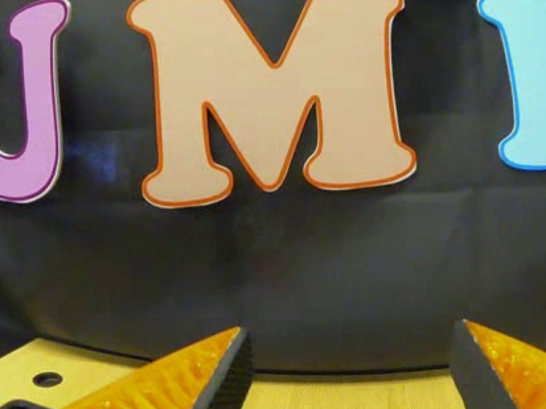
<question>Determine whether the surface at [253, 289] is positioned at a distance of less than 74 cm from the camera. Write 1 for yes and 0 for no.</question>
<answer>1</answer>
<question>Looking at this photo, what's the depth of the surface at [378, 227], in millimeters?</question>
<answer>The camera is separated from the surface at [378, 227] by 519 mm.</answer>
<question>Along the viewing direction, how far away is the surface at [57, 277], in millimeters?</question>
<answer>In camera coordinates, the surface at [57, 277] has a depth of 586 mm.</answer>
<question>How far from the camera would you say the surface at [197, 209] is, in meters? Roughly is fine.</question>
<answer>The surface at [197, 209] appears at a camera distance of 0.54 m.</answer>
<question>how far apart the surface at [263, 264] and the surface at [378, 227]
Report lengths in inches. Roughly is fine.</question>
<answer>Straight-line distance, the surface at [263, 264] to the surface at [378, 227]: 6 in.</answer>
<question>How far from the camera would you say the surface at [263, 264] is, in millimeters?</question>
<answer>The surface at [263, 264] is at a depth of 547 mm.</answer>
